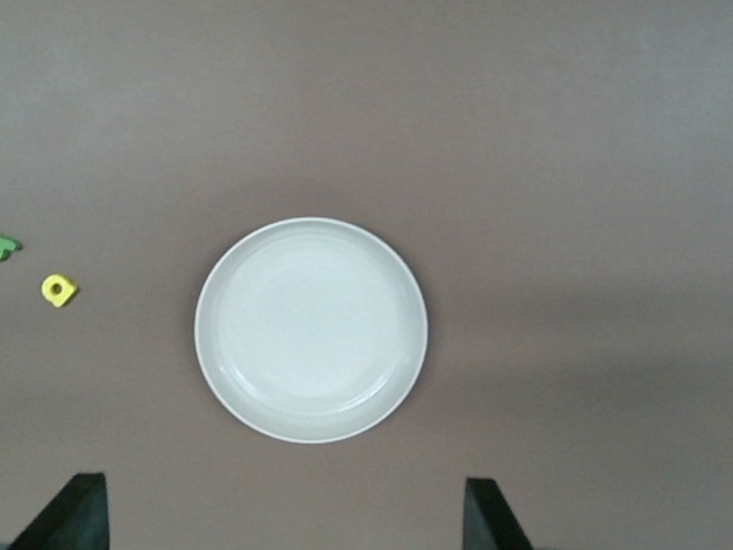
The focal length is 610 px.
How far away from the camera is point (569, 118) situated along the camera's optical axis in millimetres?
518

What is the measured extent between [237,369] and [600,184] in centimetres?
35.4

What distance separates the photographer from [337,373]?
1.782ft

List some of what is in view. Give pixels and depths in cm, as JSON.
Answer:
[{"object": "beige plate", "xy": [314, 329], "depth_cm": 53.5}]

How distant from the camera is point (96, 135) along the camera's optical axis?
0.504m

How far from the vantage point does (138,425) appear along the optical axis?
55.1 cm

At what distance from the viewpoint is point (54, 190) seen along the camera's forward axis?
511 mm

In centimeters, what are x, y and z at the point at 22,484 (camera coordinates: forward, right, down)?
(55.7, -32.8, 20.1)

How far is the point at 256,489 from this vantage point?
0.565 m

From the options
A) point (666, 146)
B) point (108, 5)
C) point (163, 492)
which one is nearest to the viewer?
point (108, 5)

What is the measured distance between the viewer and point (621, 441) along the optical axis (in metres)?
0.568

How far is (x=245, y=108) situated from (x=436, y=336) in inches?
10.15

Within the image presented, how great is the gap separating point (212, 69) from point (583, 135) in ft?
1.042

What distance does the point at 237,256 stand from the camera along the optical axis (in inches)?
19.95

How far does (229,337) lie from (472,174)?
254 mm

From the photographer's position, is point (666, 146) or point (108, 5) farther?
point (666, 146)

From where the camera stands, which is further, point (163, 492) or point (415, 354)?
point (163, 492)

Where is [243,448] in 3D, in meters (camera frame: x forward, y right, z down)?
(0.558, -0.115, 0.162)
